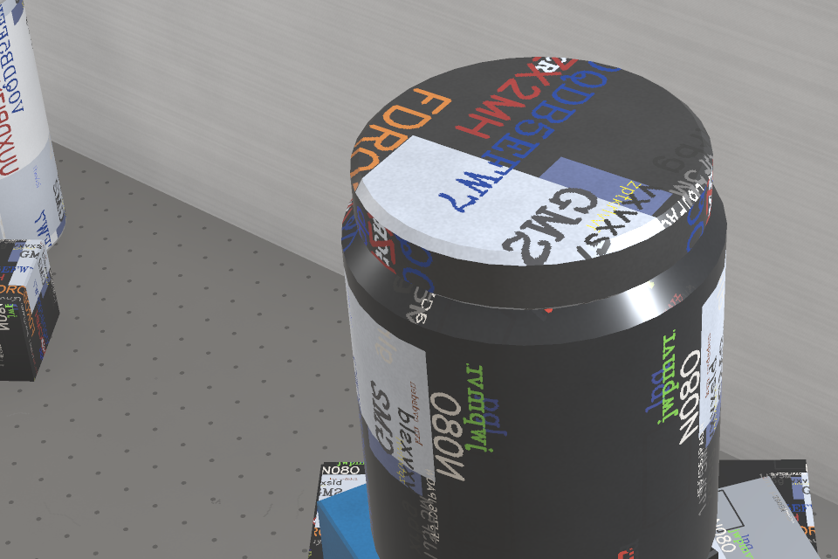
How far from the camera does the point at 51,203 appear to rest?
0.86 m

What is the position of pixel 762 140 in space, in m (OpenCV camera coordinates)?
(0.106, -0.043, 0.660)

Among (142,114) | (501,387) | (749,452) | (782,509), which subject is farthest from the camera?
(142,114)

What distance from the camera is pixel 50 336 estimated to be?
2.690 ft

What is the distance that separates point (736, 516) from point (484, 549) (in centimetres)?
15.7

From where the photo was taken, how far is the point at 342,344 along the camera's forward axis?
80.8 cm

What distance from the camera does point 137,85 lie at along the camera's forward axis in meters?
0.87

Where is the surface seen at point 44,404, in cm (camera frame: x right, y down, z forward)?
(-13.9, 4.6, 79.1)

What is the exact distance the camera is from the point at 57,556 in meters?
0.73

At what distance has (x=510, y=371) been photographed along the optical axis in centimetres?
44.2

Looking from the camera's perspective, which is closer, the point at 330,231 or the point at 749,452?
the point at 749,452

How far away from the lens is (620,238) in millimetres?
432

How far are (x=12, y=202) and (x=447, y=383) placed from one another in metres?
0.42

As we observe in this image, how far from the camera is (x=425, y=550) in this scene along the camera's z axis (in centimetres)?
48.8

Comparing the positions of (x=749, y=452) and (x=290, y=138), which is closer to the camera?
(x=749, y=452)

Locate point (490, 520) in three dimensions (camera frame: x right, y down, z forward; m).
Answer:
(0.016, 0.053, 0.470)

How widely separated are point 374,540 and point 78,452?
27.7 cm

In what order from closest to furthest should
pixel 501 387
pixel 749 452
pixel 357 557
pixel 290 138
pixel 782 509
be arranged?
1. pixel 501 387
2. pixel 357 557
3. pixel 782 509
4. pixel 749 452
5. pixel 290 138

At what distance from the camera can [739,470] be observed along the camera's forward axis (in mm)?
657

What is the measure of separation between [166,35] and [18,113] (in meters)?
0.07

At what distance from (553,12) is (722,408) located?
15.2 cm

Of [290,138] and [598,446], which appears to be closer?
[598,446]

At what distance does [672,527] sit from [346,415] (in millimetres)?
303
